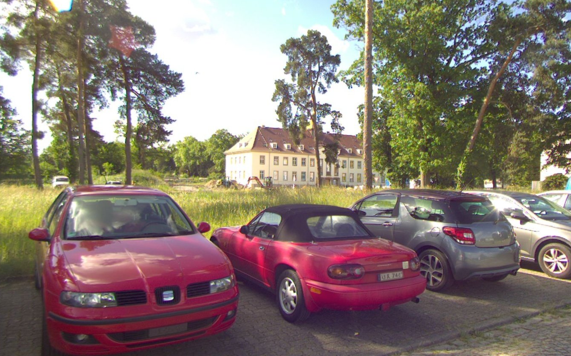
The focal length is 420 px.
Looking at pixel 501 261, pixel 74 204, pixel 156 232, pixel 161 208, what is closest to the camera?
pixel 156 232

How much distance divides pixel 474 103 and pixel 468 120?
16.0ft

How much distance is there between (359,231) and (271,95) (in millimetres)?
51699

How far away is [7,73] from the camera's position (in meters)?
34.9

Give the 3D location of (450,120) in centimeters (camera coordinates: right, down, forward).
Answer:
(1637, -548, 4143)

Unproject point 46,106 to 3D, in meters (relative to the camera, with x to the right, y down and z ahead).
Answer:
(-27.76, -8.01, 48.87)

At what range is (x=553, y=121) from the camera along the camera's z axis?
4596cm

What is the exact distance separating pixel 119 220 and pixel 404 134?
4316 cm

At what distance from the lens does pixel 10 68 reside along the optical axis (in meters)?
34.3

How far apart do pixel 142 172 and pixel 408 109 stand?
4394 centimetres

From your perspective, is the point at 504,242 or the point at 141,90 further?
the point at 141,90

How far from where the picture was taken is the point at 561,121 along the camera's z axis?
46.5 metres

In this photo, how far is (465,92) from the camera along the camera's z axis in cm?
4371

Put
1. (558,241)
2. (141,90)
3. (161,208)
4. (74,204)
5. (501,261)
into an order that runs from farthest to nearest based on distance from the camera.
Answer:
(141,90)
(558,241)
(501,261)
(161,208)
(74,204)

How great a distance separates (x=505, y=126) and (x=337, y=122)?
2223 centimetres

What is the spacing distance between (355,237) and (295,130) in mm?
53283

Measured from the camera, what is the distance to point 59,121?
51341 millimetres

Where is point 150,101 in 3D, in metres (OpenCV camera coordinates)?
(-15.79, -8.60, 48.85)

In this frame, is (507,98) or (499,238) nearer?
(499,238)

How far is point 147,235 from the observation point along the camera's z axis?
4.20m

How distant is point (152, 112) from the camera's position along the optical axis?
47.2 metres

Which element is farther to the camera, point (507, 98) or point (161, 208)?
point (507, 98)

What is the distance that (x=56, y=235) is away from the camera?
412 cm
